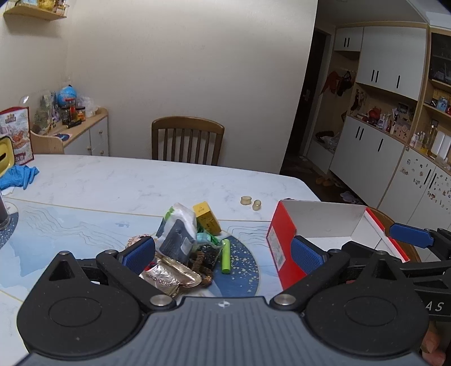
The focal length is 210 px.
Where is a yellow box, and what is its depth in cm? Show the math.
Location: (206, 217)
Edges: (197, 203), (216, 236)
Span in the image = √((216 − 197)² + (236 − 203)²) = 38 px
True span ≈ 8.6 cm
Depth = focal length × true span ÷ span in the image = 210 × 8.6 ÷ 38 = 47.5 cm
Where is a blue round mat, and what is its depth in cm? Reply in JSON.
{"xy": [242, 270], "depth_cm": 39.7}
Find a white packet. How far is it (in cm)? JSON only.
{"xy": [180, 215], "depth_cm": 33.4}
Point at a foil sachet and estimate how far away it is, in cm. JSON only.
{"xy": [166, 277], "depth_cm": 30.9}
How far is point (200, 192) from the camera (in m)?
0.614
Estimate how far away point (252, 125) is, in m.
1.406
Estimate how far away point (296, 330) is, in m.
0.045
